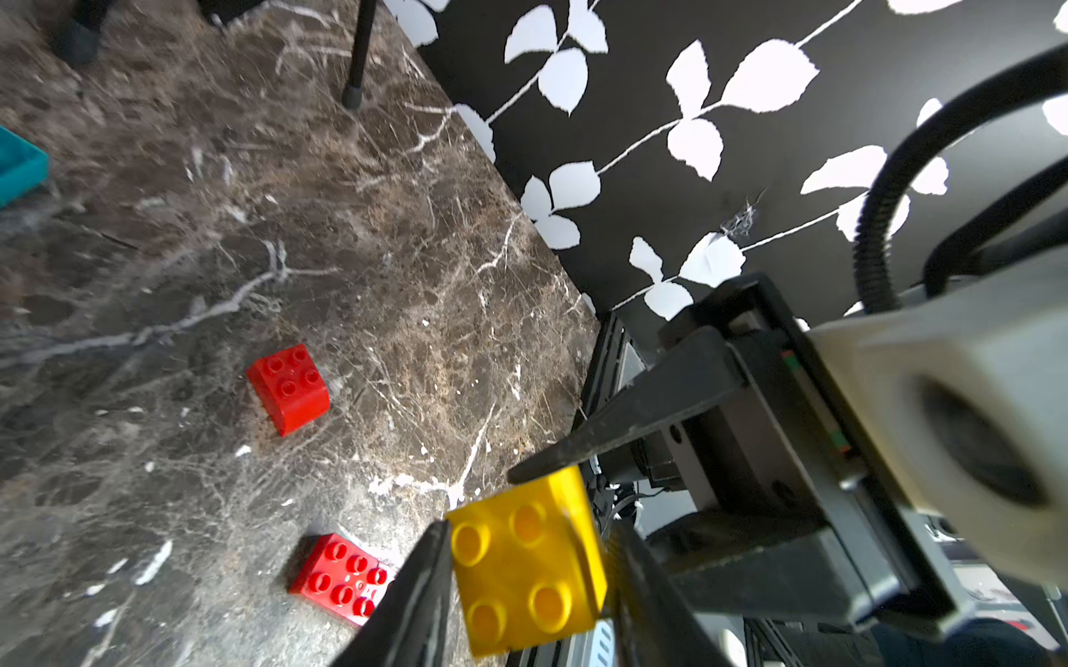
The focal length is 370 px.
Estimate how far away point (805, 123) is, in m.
0.517
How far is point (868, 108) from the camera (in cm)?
48.9
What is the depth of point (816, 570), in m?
0.096
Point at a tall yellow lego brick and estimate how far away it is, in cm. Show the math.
Location: (528, 566)
Opposite edges: (457, 582), (600, 543)
Span in the image = sqrt((600 - 457)^2 + (582 - 543)^2) = 148 px
True span: about 3.6 cm
Distance from the camera = focal length * true span / span in the image = 370 * 3.6 / 148 = 9.0 cm
